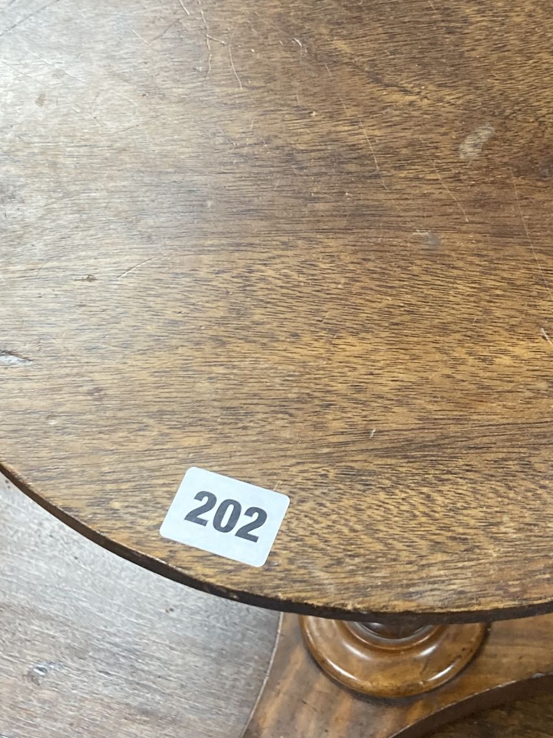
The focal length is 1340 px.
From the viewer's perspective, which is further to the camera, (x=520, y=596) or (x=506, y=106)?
(x=506, y=106)

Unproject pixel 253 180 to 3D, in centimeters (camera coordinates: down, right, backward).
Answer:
(-10, -1, -70)

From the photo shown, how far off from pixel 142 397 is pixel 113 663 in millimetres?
446

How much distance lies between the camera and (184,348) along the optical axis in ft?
2.14

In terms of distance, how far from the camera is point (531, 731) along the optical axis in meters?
0.99

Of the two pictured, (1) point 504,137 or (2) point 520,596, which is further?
(1) point 504,137

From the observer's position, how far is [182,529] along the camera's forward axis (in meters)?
0.61

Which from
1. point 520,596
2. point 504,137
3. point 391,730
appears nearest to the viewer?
point 520,596

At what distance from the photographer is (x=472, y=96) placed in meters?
0.71

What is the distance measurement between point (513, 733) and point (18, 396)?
1.70ft

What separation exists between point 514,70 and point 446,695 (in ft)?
1.47

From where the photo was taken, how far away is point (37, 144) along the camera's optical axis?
709mm

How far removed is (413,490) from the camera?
60 centimetres

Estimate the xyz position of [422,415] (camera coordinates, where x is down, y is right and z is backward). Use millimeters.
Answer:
(21, 67, -618)

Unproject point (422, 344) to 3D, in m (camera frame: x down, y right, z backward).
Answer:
(-0.01, 0.07, -0.64)

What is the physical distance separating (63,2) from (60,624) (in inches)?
19.5

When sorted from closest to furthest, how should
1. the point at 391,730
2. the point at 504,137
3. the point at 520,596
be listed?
the point at 520,596, the point at 504,137, the point at 391,730

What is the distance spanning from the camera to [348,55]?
0.73 metres

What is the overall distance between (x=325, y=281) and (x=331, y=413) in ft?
0.24

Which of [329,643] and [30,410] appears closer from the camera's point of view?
[30,410]

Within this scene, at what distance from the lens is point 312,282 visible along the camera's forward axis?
2.18 feet

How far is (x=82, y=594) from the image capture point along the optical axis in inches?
41.5

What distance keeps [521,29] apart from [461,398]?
23 cm
